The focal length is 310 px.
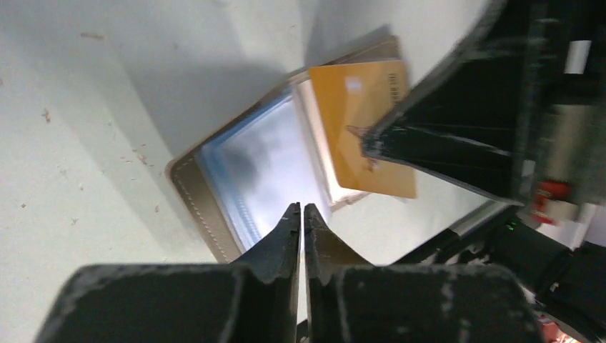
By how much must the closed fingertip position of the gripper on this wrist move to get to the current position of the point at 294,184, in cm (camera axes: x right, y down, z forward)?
(-0.5, -1.1, 4.4)

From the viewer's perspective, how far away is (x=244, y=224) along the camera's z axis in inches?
7.22

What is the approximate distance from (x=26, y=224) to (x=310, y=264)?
0.452ft

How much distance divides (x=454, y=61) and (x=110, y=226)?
0.172 m

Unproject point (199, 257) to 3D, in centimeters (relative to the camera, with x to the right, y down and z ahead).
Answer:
(-6.4, 5.2, 18.6)

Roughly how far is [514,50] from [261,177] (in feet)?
0.427

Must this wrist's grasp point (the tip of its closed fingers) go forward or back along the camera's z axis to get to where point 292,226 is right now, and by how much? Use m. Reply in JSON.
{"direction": "back", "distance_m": 0.037}

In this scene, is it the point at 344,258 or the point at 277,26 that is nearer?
the point at 344,258

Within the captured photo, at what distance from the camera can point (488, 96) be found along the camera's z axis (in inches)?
4.44

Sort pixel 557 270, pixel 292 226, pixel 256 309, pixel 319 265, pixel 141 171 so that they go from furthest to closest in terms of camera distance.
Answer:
pixel 557 270, pixel 141 171, pixel 292 226, pixel 319 265, pixel 256 309

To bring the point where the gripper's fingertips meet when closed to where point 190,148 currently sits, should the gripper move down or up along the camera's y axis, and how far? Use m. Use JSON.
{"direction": "up", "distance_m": 0.031}

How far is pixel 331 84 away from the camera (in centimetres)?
16.7

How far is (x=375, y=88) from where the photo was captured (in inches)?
6.02

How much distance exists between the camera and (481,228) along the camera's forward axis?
1.099ft

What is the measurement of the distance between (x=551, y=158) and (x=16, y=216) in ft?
0.688

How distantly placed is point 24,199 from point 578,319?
0.411 metres

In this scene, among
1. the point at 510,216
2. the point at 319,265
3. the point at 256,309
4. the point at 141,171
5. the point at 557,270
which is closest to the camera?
the point at 256,309

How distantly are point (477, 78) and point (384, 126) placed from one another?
0.051 meters

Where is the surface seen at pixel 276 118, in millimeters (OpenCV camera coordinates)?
(-16, -30, 170)

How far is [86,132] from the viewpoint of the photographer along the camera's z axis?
0.132 meters

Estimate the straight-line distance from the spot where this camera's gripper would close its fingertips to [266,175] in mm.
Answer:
41

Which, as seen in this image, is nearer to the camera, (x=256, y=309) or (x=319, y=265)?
(x=256, y=309)

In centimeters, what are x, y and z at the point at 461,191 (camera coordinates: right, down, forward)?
(15.4, 1.9, 30.1)

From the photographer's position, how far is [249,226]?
0.186 meters

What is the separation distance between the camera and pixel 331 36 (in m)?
0.170

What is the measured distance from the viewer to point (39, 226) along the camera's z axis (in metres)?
0.138

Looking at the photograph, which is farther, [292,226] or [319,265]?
[292,226]
